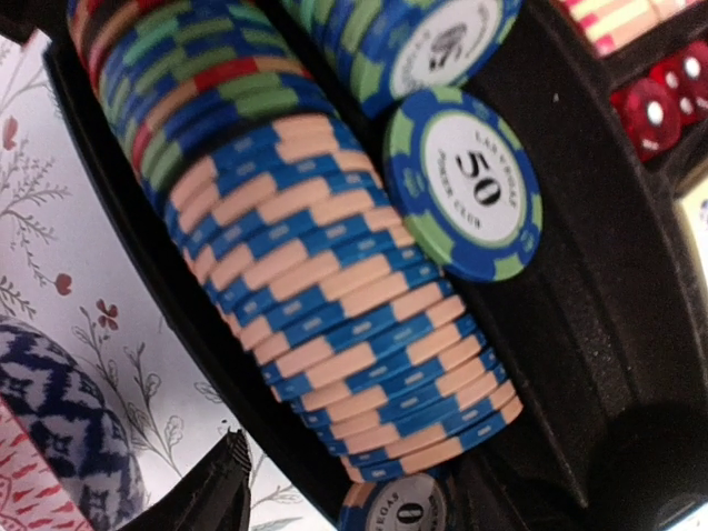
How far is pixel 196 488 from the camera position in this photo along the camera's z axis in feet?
0.21

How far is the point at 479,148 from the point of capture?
0.230 feet

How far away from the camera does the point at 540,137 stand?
0.07m

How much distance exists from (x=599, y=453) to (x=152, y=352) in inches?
5.66

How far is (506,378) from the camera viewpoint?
6.8 centimetres

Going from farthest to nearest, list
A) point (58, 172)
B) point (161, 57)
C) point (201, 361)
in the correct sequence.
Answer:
point (58, 172)
point (201, 361)
point (161, 57)

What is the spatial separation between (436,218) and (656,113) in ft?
0.18

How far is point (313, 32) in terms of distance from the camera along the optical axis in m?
0.06

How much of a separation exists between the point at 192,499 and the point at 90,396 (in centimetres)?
5.3

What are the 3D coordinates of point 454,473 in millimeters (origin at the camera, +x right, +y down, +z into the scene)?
(22, 46, 73)

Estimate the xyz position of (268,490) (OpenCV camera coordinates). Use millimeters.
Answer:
(-31, 81, 118)

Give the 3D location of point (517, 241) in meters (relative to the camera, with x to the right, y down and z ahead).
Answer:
(0.032, -0.005, 0.070)

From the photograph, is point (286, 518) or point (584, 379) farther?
point (286, 518)

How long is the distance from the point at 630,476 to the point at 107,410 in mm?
154

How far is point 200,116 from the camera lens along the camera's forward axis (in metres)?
0.05

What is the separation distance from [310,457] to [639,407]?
0.09 metres

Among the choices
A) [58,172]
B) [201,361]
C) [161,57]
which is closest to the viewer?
[161,57]

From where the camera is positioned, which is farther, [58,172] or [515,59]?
[58,172]

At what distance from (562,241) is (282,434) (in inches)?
3.03

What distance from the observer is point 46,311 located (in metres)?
0.12

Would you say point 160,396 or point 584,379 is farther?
point 160,396

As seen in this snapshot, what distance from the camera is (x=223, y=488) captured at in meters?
0.08

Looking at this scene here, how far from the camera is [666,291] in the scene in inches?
2.57
